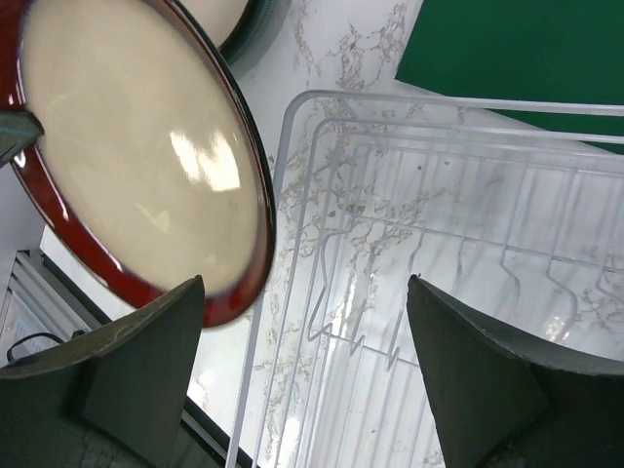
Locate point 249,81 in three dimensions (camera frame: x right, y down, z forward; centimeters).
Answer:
(-6.7, -16.8, 41.7)

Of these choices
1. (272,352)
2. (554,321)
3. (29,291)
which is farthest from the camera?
(29,291)

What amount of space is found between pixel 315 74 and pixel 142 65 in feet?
0.808

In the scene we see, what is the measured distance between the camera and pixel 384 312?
13.63 inches

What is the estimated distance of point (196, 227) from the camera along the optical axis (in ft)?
0.639

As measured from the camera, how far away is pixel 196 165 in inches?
6.79

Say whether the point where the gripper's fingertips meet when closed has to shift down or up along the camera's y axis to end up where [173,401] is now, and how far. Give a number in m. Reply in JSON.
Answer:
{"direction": "down", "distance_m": 0.029}

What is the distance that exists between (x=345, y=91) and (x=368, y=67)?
29 millimetres

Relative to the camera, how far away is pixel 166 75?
0.156m

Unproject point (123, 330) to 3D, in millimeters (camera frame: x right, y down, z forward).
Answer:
(-47, 24, 95)

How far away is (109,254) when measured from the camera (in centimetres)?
25.0

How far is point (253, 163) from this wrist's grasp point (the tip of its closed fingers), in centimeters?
5.3

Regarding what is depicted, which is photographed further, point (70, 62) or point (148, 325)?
point (70, 62)

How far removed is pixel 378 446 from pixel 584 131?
311 millimetres

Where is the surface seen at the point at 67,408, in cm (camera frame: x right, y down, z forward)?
(-4.2, 3.0, 6.5)

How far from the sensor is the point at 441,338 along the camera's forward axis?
0.110 metres

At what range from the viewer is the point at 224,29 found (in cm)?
39.0

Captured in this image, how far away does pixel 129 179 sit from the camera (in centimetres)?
20.7

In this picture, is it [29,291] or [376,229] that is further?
[29,291]

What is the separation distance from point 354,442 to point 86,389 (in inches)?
13.64

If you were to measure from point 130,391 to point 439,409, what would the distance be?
86 millimetres

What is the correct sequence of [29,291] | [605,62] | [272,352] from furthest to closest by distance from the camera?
1. [29,291]
2. [272,352]
3. [605,62]

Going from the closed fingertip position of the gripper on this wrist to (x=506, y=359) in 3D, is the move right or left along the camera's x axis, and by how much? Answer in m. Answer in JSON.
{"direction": "right", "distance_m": 0.041}

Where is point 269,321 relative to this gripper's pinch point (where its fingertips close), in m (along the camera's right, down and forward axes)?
(-0.041, 0.071, 0.257)

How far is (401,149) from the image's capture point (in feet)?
1.106

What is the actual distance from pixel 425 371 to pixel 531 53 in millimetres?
262
